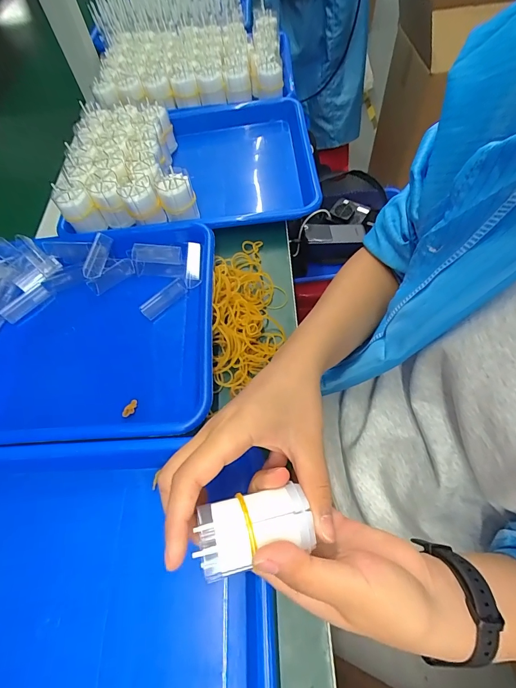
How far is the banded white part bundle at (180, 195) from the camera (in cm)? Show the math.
Opposite edges: (172, 170), (191, 219)
Real size ≈ 6.4 cm
Size in the image = sqrt((191 - 172)^2 + (219 - 170)^2) = 53 px
Focal length ≈ 350 px
Distance = focal length * real size / size in the image = 350 * 6.4 / 53 = 42.3 cm
